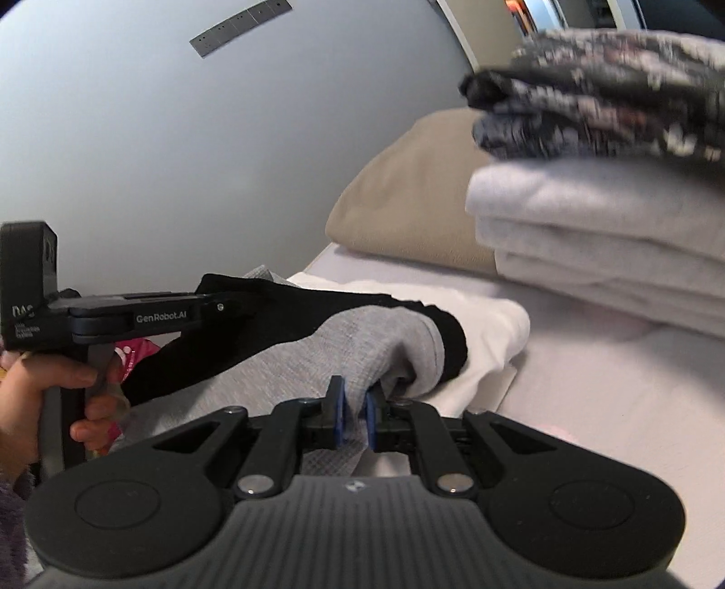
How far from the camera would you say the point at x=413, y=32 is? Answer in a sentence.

It's roughly 1.235 m from the lens.

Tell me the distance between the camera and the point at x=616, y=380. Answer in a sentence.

The point at x=616, y=380 sits about 0.170 m away.

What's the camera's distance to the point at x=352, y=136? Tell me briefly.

Somewhere near 1.275 m.

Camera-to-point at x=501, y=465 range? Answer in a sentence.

The depth is 0.060 m.

